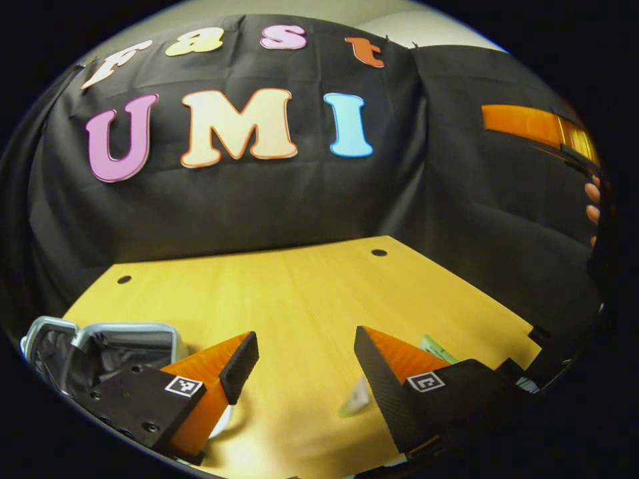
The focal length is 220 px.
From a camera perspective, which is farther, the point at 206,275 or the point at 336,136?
the point at 336,136

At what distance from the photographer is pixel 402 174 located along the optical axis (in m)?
0.762

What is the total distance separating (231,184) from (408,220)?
2.240 feet

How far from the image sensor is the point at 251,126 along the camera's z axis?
51.3 cm

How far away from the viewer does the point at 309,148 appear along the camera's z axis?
1.980ft

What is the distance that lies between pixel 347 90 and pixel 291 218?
0.562 m

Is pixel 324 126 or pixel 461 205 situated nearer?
pixel 324 126

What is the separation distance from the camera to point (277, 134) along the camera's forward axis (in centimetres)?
55.1

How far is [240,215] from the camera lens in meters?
0.607

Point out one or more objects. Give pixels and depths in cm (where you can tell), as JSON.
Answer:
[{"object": "pale wooden table", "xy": [299, 293], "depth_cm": 45.3}, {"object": "small green-white packet", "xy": [435, 347]}]

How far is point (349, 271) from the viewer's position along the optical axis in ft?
1.811

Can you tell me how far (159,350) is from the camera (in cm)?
21.2

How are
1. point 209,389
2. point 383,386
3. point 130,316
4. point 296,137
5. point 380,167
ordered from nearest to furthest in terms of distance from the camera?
1. point 209,389
2. point 383,386
3. point 130,316
4. point 296,137
5. point 380,167

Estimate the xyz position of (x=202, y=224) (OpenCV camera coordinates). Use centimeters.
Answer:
(-35.1, -5.3, 57.3)

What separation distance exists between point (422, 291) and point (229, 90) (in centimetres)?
81.3

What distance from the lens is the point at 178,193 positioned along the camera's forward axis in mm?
507

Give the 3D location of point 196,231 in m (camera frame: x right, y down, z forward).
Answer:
(-0.376, -0.031, 0.573)

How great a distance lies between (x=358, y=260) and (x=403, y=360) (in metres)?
0.529
